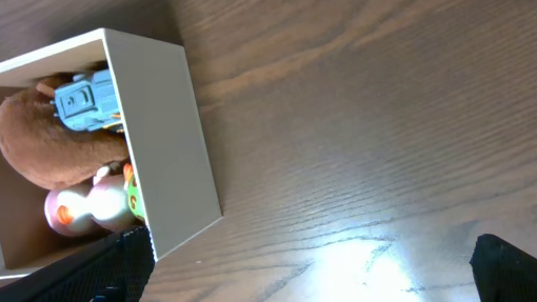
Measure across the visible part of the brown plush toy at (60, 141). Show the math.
Physical size ≈ 10.1 cm
Endpoints: (34, 88), (80, 181)
Apparent size = √((80 - 34)² + (181 - 88)²) = 104 px
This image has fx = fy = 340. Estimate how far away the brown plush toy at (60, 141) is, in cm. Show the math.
Distance from the camera = focal length × physical size / apparent size = 340 × 10.1 / 104 = 33.0 cm
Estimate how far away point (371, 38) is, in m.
0.308
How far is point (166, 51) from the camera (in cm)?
32.7
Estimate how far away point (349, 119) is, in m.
0.319
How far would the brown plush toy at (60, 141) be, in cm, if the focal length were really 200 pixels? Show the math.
Distance from the camera = focal length × physical size / apparent size = 200 × 10.1 / 104 = 19.4 cm
